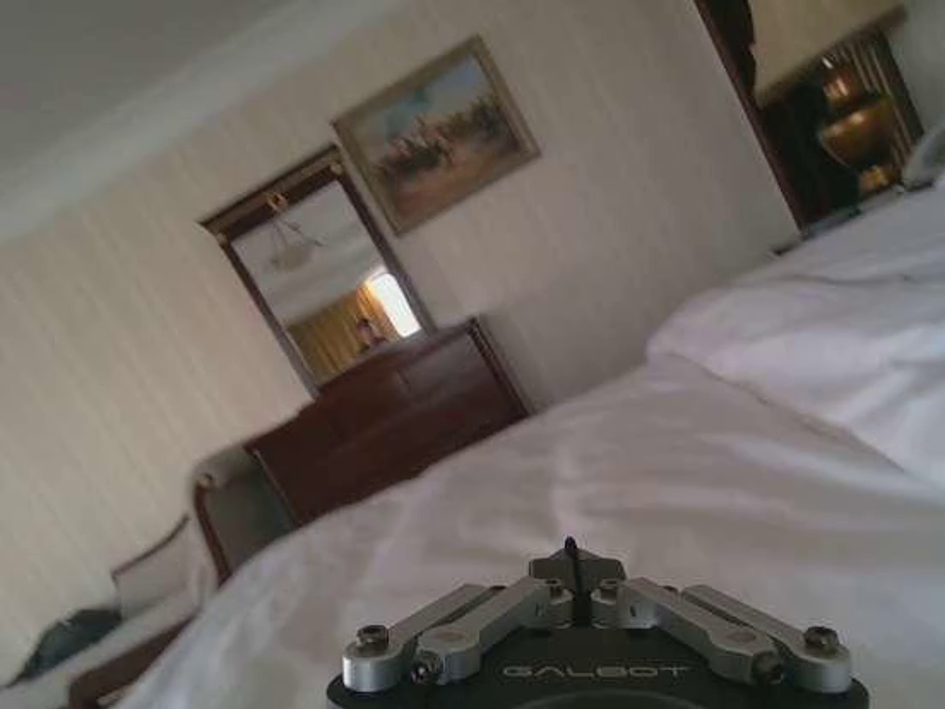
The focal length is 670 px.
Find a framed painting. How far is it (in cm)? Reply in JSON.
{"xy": [442, 132], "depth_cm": 319.4}
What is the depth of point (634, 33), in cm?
313.7
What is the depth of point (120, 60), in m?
2.77
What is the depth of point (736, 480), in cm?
57.0
